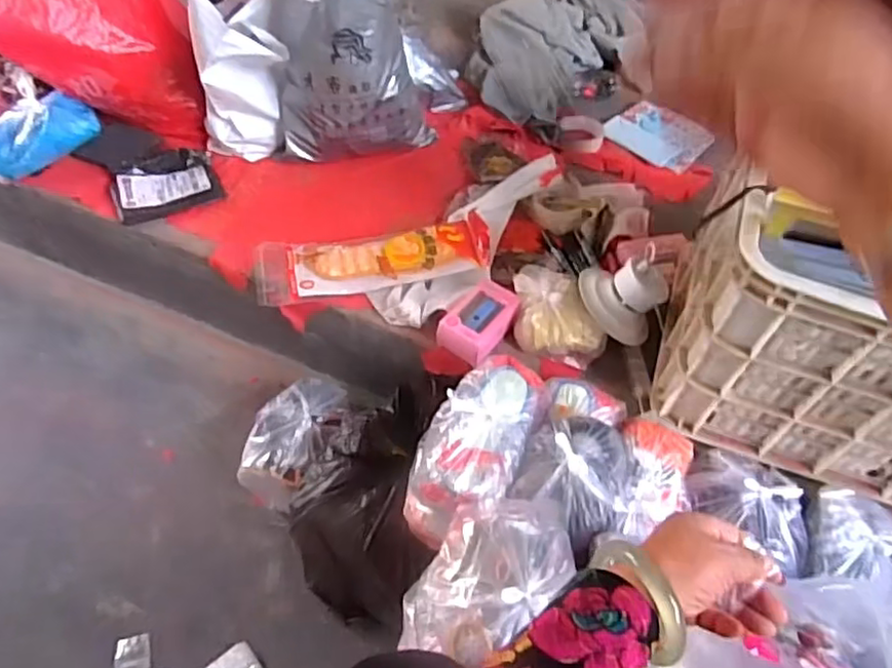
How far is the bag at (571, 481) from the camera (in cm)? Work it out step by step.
Endpoints: (535, 432), (622, 519)
Actual size ≈ 13.3 cm
Size in the image = √((622 - 535)² + (519 - 432)²) = 123 px
Focal length ≈ 670 px
Distance = focal length · actual size / size in the image = 670 · 13.3 / 123 = 72.4 cm
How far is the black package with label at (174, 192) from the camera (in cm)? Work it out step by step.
Endpoints: (113, 200), (213, 169)
Actual size ≈ 16.3 cm
Size in the image = √((213 - 113)² + (200 - 169)²) = 105 px
Distance = focal length · actual size / size in the image = 670 · 16.3 / 105 = 104.0 cm
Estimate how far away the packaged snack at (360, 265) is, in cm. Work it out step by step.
Endpoints: (255, 280), (495, 241)
Actual size ≈ 35.2 cm
Size in the image = √((495 - 255)² + (280 - 241)²) = 243 px
Distance = focal length · actual size / size in the image = 670 · 35.2 / 243 = 97.1 cm
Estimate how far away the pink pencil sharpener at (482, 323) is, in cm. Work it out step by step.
Endpoints: (503, 287), (451, 353)
Actual size ≈ 11.3 cm
Size in the image = √((503 - 451)² + (353 - 287)²) = 84 px
Distance = focal length · actual size / size in the image = 670 · 11.3 / 84 = 90.1 cm
